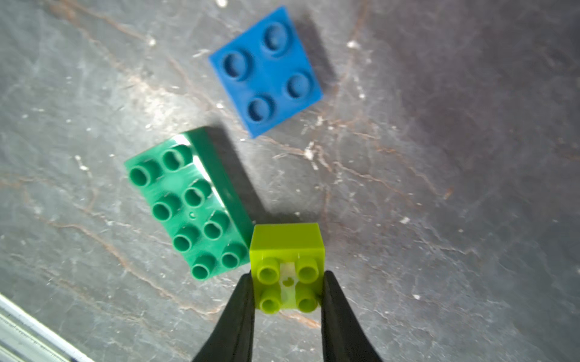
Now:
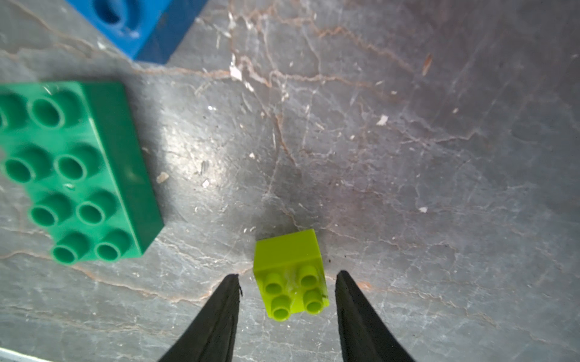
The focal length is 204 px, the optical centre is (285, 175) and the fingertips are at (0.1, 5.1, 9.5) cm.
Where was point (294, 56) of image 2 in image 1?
[355, 157]
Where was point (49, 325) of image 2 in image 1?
[64, 294]
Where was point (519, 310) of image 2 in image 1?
out of view
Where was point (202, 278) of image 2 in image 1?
[216, 296]
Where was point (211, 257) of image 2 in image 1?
[232, 281]
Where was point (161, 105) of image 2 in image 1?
[245, 157]
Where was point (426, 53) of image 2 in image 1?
[449, 185]
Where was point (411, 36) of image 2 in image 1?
[442, 171]
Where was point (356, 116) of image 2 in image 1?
[385, 211]
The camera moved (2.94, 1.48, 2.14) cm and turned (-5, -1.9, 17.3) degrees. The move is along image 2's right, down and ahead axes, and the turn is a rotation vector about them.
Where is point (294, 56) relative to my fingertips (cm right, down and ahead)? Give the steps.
Match in image 1: (355, 157)
Lens distortion: small, but non-square pixels can throw off triangulation
Depth ≈ 7.8 cm
Right of the camera ≈ 0.4 cm
Down from the camera ≈ -4.3 cm
Offset = (right, down, depth) - fingertips = (0.4, -4.3, 7.8) - (0.1, 5.1, 9.5) = (0.3, -9.4, -1.7) cm
Between the fingers? no
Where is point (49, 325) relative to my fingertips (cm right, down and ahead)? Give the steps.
Match in image 1: (64, 294)
Lens distortion: small
Without the rotation = (64, 294) rotated by (5, 1.9, -17.3) degrees = (128, 321)
Shift in x = 128 - 49 = 79 px
Pixels from centre = 128 - 285 = -157 px
Depth = (focal length * move right - pixels from centre * move ahead) / shift = (204 * 2.94 - (-157) * 2.14) / 79 = (599.76 - (-335.98)) / 79 = 935.74 / 79 = 11.8 cm
Right of the camera ≈ -13.7 cm
Down from the camera ≈ 8.2 cm
Offset = (right, down, depth) - fingertips = (-13.7, 8.2, 11.8) - (0.1, 5.1, 9.5) = (-13.8, 3.1, 2.3) cm
Between the fingers? no
